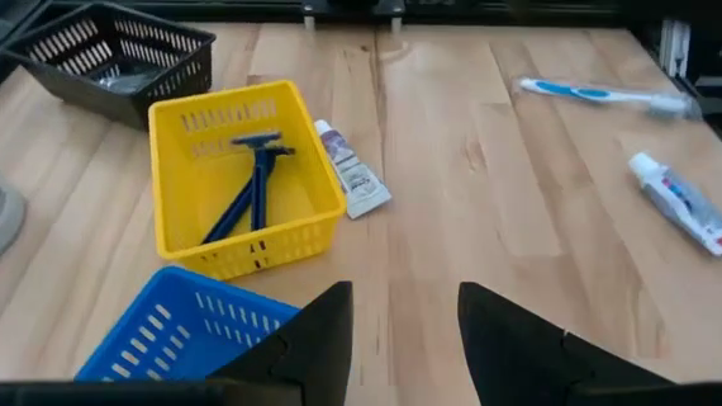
- Which is the shorter reach from the fingertips, the toothbrush @ 666,105 or the yellow bin @ 203,165? Answer in a sentence.
- Go with the yellow bin.
- With 20 centimetres more along my pointing direction, would I still be short of the blue bin @ 194,321?
- no
- left shift needed to align gripper with the blue bin @ 194,321?
- yes
